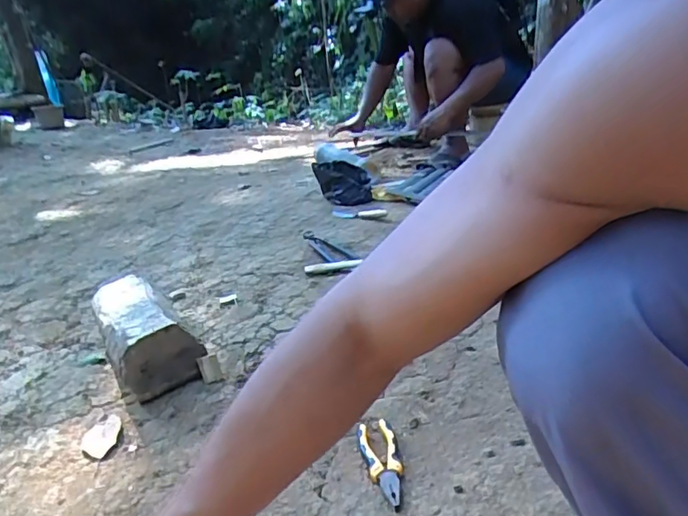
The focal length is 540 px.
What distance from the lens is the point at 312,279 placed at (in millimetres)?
1266

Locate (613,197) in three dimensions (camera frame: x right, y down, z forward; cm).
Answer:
(10.6, -2.4, 20.9)

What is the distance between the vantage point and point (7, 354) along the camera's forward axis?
1.150 meters

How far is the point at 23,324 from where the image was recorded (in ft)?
4.191

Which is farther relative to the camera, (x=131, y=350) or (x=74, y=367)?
(x=74, y=367)

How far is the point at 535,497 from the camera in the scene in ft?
2.011

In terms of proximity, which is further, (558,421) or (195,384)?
(195,384)

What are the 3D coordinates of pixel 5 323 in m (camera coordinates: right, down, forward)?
(-0.802, 0.156, 1.293)

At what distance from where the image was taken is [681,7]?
0.184 metres

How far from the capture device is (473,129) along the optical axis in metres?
2.164

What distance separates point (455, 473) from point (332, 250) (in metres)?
0.798

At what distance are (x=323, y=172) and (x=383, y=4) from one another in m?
0.722

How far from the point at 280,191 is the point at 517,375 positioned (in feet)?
6.088

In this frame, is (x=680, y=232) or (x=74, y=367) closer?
(x=680, y=232)

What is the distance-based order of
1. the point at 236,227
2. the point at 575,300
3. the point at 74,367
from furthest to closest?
the point at 236,227 > the point at 74,367 > the point at 575,300

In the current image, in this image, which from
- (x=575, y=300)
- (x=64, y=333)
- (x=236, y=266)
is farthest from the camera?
(x=236, y=266)

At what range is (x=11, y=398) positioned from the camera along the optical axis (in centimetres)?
99.5

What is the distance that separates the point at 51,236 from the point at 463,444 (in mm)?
1680

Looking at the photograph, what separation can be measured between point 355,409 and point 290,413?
0.046 meters

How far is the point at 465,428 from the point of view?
2.514 feet

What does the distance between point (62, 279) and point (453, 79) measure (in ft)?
4.589

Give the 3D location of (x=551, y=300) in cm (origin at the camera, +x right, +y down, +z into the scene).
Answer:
(9.1, 1.9, 23.3)

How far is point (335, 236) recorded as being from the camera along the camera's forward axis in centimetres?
148.4
